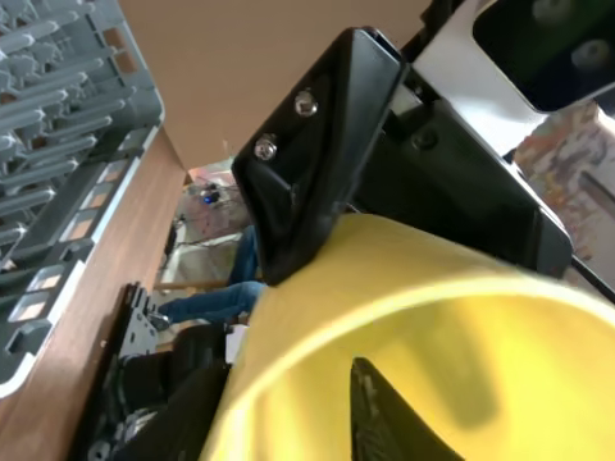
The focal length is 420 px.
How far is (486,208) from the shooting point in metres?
0.155

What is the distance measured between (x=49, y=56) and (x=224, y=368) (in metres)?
0.553

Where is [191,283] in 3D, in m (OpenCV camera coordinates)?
(-0.613, 0.280, 2.172)

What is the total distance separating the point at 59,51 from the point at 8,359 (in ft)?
1.360

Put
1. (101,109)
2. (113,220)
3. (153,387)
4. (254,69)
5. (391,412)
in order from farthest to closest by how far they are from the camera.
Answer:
(254,69), (113,220), (101,109), (153,387), (391,412)

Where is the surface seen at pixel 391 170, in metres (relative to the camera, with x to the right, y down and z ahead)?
(0.032, -0.023, 0.159)

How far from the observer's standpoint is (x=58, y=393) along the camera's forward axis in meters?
0.410

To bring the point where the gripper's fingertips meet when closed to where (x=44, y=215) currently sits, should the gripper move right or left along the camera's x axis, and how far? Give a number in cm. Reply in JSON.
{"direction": "left", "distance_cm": 26.4}

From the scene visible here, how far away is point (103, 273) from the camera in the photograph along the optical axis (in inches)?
20.83

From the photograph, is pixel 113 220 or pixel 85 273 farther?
pixel 113 220

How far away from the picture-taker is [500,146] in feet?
0.504

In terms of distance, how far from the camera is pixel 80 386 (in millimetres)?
443

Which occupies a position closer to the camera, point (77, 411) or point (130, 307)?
point (77, 411)

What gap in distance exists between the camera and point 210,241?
236.8 cm

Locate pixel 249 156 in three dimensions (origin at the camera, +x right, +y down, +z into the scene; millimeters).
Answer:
(-20, -25, 139)

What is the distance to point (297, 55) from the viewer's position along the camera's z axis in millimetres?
783

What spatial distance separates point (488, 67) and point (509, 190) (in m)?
0.042

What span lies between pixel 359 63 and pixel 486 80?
59mm

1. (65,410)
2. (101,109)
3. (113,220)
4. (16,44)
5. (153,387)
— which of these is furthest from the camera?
(113,220)

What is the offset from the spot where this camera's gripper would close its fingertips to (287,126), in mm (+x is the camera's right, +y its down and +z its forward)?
(-2, -69, 43)

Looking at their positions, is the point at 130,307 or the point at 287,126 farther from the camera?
the point at 130,307

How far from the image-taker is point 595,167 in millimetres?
3049

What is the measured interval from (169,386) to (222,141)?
1.848ft

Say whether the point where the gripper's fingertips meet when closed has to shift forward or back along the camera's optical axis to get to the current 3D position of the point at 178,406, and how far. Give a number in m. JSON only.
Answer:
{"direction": "back", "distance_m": 0.027}

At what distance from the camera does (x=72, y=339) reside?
448 mm

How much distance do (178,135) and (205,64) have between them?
164mm

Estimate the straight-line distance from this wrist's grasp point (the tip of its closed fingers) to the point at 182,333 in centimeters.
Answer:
41.6
